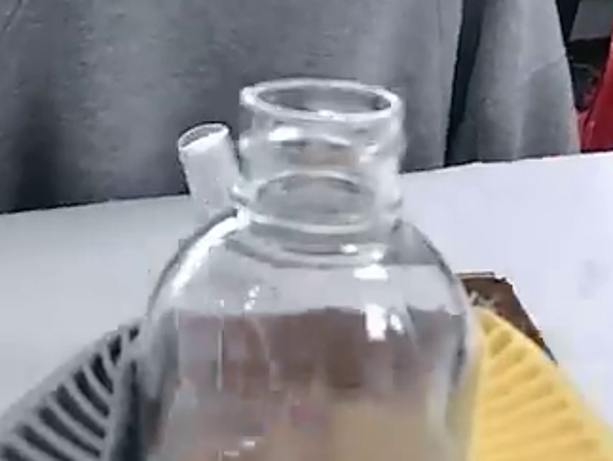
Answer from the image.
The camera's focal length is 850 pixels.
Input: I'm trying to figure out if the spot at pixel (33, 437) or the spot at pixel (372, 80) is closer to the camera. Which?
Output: The nearer one is the spot at pixel (33, 437).
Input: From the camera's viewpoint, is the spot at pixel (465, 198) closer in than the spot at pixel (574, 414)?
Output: No
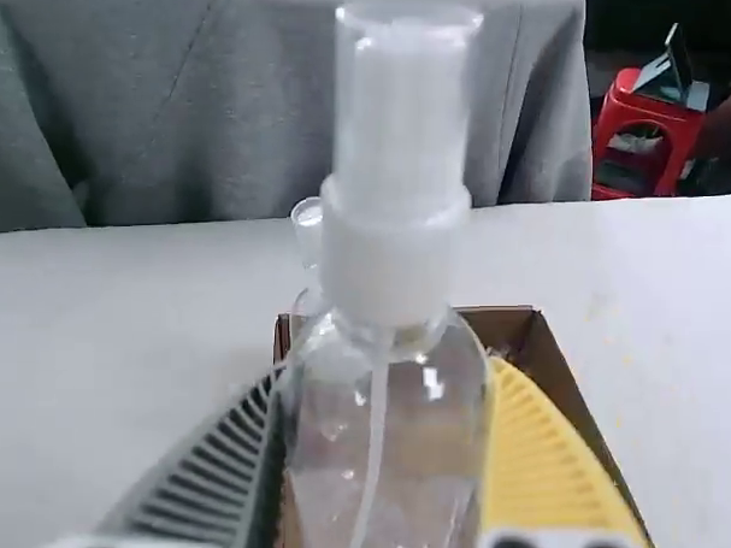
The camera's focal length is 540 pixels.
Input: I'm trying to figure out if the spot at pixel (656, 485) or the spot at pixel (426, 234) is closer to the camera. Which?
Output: The nearer one is the spot at pixel (426, 234).
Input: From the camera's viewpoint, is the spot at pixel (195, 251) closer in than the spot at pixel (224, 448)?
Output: No
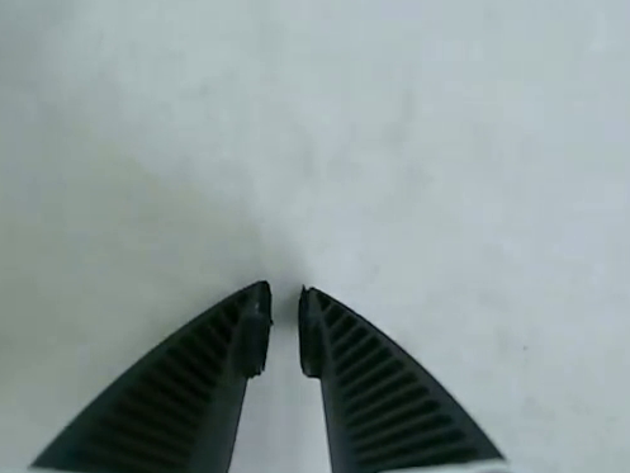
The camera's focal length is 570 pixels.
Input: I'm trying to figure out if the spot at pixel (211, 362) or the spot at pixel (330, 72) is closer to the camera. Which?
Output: The nearer one is the spot at pixel (211, 362).
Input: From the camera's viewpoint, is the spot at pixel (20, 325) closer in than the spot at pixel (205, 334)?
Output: No
